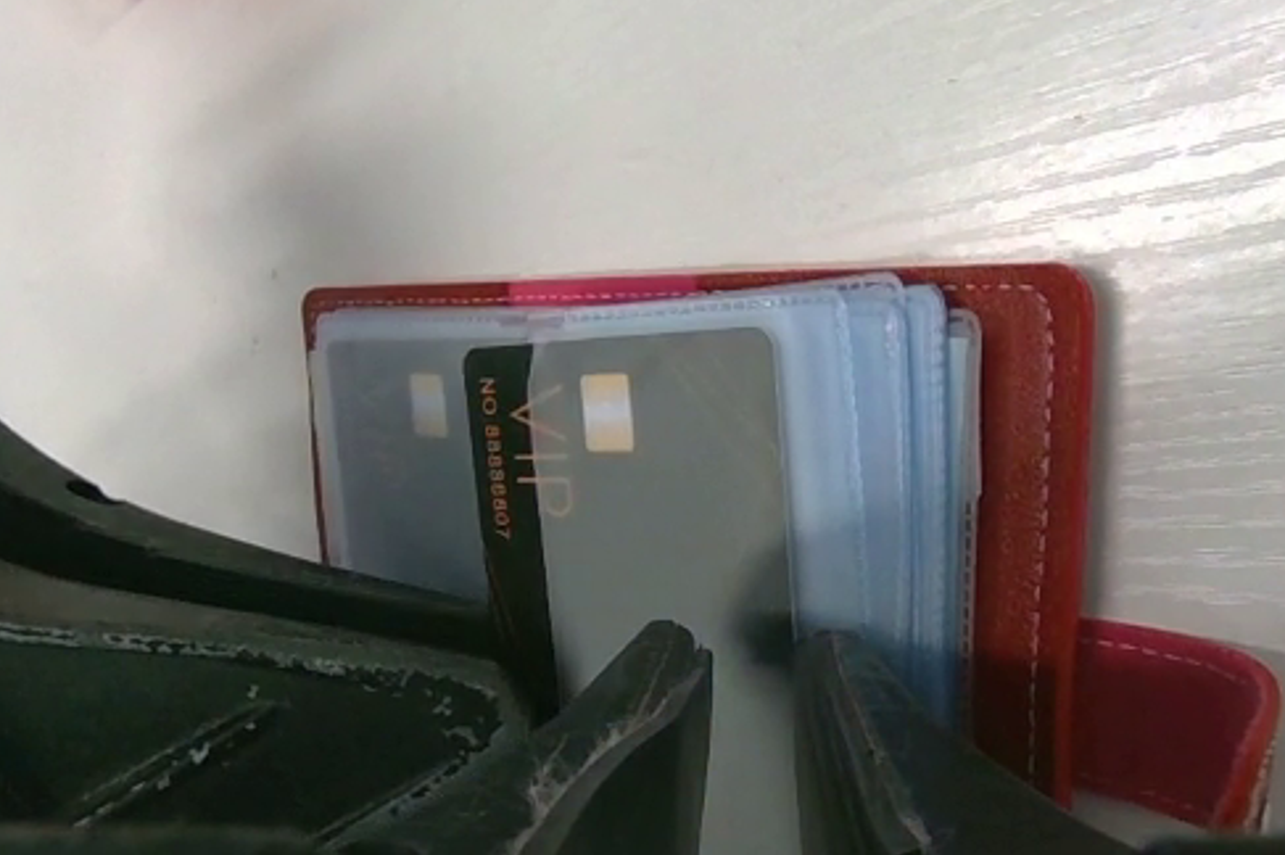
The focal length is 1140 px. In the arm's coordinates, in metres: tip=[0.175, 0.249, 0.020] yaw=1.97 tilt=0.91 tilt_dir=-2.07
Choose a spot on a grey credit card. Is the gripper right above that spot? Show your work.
Grey credit card: pixel (621, 423)
Spot straight below the gripper: (775, 648)
Error right in the image ~ -0.026 m
Error up in the image ~ 0.028 m
Image right, in the arm's axes = (cos(yaw), sin(yaw)) = (cos(1.97), sin(1.97)) = (-0.389, 0.921)
Image up, in the arm's axes = (-sin(yaw), cos(yaw)) = (-0.921, -0.389)
Move = error right * image right + error up * image up = -0.026 * (-0.389, 0.921) + 0.028 * (-0.921, -0.389) = (-0.016, -0.035) m
New position = tip + move = (0.175, 0.249) + (-0.016, -0.035) = (0.159, 0.214) m
Distance to move = sqrt((-0.016)**2 + (-0.035)**2) = 0.038 m
Lined up (within 0.02 m)? 0.038 >= 0.02, so no
